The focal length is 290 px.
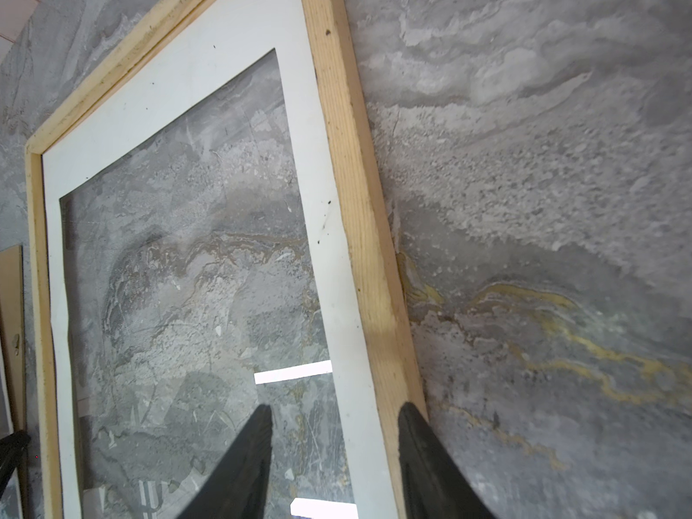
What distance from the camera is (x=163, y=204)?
8.09 inches

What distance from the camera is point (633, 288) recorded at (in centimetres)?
10.0

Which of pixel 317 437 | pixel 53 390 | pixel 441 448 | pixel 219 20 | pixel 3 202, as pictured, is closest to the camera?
pixel 441 448

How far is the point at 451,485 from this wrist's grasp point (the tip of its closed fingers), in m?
0.042

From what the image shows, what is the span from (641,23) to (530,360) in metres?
0.113

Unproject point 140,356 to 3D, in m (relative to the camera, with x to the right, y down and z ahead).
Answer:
(-0.156, 0.069, 0.215)

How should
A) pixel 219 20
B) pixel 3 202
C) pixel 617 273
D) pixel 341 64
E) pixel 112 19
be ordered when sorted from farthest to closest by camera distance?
1. pixel 3 202
2. pixel 112 19
3. pixel 219 20
4. pixel 341 64
5. pixel 617 273

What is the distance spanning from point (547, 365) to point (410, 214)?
0.243 ft

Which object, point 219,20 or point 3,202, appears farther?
point 3,202

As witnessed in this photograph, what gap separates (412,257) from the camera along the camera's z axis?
130mm

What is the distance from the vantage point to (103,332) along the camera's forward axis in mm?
238

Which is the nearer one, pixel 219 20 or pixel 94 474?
pixel 219 20

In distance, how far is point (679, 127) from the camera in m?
0.096

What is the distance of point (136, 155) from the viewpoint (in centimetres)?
22.0

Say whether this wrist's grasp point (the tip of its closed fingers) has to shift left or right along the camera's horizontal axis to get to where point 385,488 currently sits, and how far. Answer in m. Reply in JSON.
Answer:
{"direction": "right", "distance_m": 0.022}

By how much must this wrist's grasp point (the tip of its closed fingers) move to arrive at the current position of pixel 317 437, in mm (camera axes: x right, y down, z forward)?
(-10, 36, 54)

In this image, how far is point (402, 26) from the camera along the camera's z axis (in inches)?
5.23

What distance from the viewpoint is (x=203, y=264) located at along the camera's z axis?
187 mm

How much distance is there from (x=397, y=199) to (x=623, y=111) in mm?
80

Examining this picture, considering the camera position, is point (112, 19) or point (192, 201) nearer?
point (192, 201)

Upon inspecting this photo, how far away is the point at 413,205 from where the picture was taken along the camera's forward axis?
13.0 cm

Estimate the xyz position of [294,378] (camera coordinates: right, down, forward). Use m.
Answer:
(-0.028, 0.060, 0.156)

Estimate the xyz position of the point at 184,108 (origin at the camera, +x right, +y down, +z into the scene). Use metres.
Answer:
(-0.113, -0.099, 0.196)

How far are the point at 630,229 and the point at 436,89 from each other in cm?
8.5

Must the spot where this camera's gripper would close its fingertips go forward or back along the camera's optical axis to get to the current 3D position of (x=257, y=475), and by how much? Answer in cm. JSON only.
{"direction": "back", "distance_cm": 1.9}

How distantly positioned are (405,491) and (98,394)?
0.917ft

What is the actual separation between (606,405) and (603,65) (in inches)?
4.31
